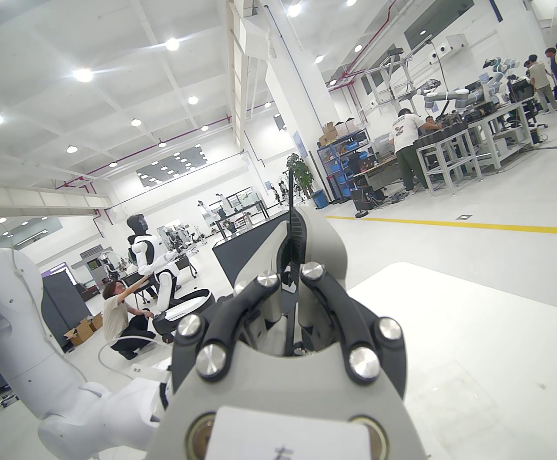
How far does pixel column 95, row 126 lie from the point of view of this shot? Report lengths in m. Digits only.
3.99
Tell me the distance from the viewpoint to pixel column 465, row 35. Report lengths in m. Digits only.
4.03
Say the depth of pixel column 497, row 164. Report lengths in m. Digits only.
2.77
